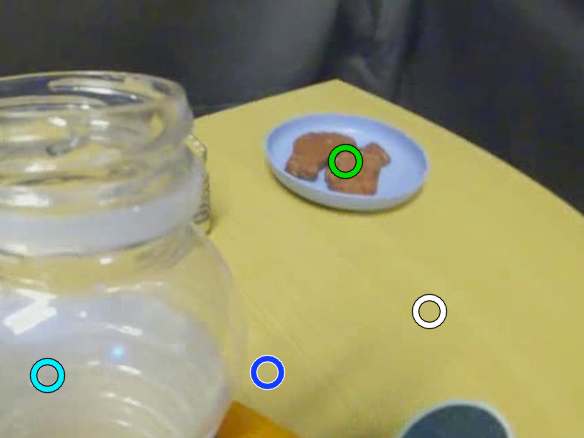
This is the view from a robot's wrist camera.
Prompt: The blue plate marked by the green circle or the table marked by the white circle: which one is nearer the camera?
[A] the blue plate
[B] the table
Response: [B] the table

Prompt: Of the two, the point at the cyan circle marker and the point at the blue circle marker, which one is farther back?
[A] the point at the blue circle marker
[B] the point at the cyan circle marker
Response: [A] the point at the blue circle marker

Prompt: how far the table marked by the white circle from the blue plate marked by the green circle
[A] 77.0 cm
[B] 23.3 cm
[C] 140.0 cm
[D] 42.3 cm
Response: [B] 23.3 cm

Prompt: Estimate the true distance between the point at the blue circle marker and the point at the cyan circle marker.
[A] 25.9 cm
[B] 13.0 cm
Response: [A] 25.9 cm

